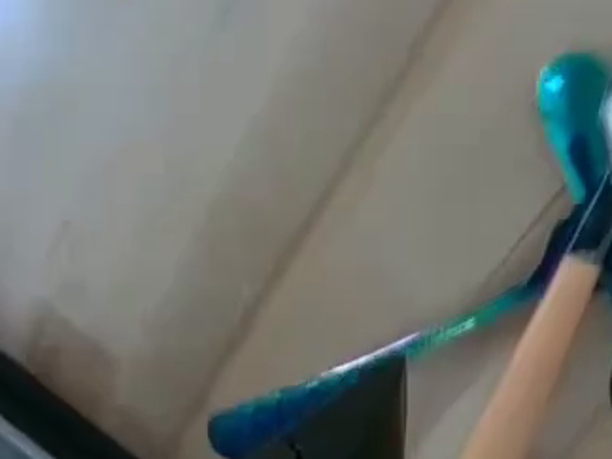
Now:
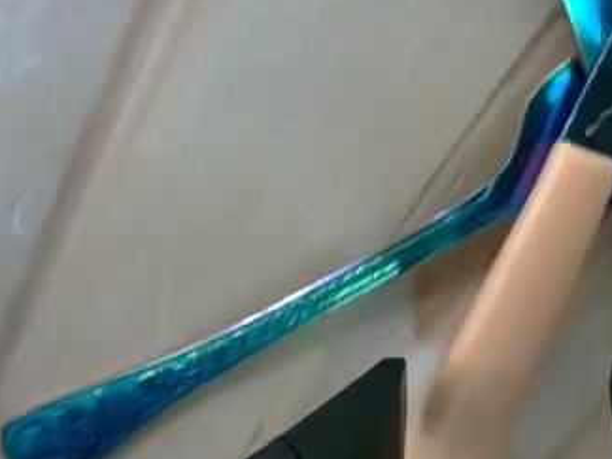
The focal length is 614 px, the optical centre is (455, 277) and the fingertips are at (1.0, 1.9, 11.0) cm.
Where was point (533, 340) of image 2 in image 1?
[550, 369]
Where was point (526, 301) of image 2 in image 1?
[546, 345]
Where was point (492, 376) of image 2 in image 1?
[524, 398]
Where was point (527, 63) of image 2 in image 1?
[548, 212]
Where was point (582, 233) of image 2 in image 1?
[579, 306]
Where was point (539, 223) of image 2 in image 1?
[554, 299]
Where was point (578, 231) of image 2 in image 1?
[577, 305]
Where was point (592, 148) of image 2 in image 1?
[584, 258]
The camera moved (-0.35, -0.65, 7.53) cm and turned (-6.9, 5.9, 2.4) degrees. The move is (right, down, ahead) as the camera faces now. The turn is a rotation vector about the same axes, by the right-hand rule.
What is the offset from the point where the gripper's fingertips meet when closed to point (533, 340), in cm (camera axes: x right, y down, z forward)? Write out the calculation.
In image 1: (550, 369)
Lens distortion: small
With the camera's turn undone = (550, 369) rotated by (6.9, -5.9, -2.4) degrees = (488, 291)
Disparity in y = 291 − 340 = -49 px
Pixels from centre = 291 − 277 = 14 px
Depth = (focal length × move down − pixels from centre × move ahead) ÷ disparity = (614 × (-0.65) − 14 × 7.53) ÷ (-49) = (-399.1 − 105.42) ÷ (-49) = -504.52 ÷ (-49) = 10.3 cm
Right of the camera = (x − centre x) × depth ÷ focal length = (533 − 455) × 10.3 ÷ 614 = 1.3 cm
Down from the camera = (y − centre y) × depth ÷ focal length = (340 − 277) × 10.3 ÷ 614 = 1.1 cm
Offset = (right, down, depth) − fingertips = (1.3, 1.1, 10.3) − (1.0, 1.9, 11.0) = (0.3, -0.8, -0.7) cm
Between the fingers? maybe
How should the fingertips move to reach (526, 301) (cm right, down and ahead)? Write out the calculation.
In image 1: (546, 345)
Lens distortion: small
With the camera's turn undone = (546, 345) rotated by (6.9, -5.9, -2.4) degrees = (483, 268)
Disparity in x = 483 − 526 = -43 px
Pixels from centre = 483 − 455 = 28 px
Depth = (focal length × move right − pixels from centre × move ahead) ÷ disparity = (614 × (-0.35) − 28 × 7.53) ÷ (-43) = (-214.9 − 210.84) ÷ (-43) = -425.74 ÷ (-43) = 9.9 cm
Right of the camera = (x − centre x) × depth ÷ focal length = (526 − 455) × 9.9 ÷ 614 = 1.1 cm
Down from the camera = (y − centre y) × depth ÷ focal length = (301 − 277) × 9.9 ÷ 614 = 0.4 cm
Offset = (right, down, depth) − fingertips = (1.1, 0.4, 9.9) − (1.0, 1.9, 11.0) = (0.1, -1.5, -1.1) cm
Between the fingers? maybe
